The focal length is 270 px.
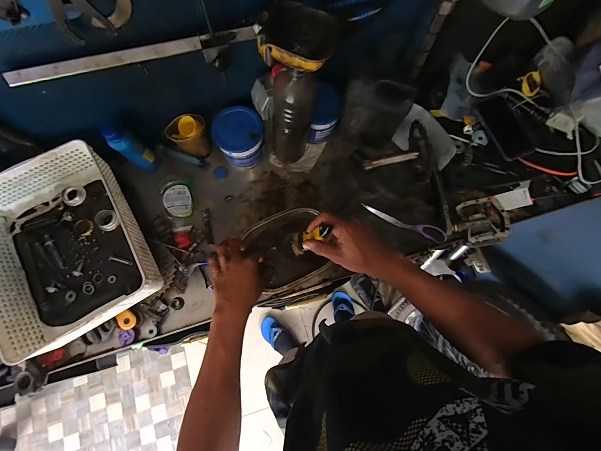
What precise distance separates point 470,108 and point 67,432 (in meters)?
1.984

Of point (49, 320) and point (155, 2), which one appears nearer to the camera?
point (155, 2)

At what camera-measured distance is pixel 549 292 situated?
2.887 ft

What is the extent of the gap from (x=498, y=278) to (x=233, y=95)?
1.203 meters

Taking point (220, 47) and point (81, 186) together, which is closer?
point (220, 47)

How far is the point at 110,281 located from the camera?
0.519 metres

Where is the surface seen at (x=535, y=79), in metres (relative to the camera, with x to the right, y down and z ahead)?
(0.548, -0.340, 0.621)

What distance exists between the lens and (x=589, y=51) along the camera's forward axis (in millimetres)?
532

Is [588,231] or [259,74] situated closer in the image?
[259,74]

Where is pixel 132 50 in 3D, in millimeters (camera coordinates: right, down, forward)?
(-251, -262, 397)

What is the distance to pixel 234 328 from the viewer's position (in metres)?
0.420

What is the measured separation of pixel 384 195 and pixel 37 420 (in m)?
1.799

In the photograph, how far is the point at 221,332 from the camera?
41.6 centimetres

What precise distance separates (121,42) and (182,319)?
0.495 meters

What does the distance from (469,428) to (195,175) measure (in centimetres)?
62.9

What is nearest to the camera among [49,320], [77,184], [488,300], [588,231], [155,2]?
[155,2]

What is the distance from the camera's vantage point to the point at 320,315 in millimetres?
1344

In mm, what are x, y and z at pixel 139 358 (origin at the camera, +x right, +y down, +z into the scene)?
(-782, 650, 1296)

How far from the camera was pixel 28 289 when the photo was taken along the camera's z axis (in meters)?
0.510

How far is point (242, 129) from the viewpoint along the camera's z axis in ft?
1.810

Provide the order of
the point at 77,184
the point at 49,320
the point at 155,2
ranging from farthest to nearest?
the point at 77,184 > the point at 49,320 > the point at 155,2

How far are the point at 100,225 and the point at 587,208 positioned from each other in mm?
1170

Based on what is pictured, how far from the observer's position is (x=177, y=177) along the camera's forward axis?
1.981ft
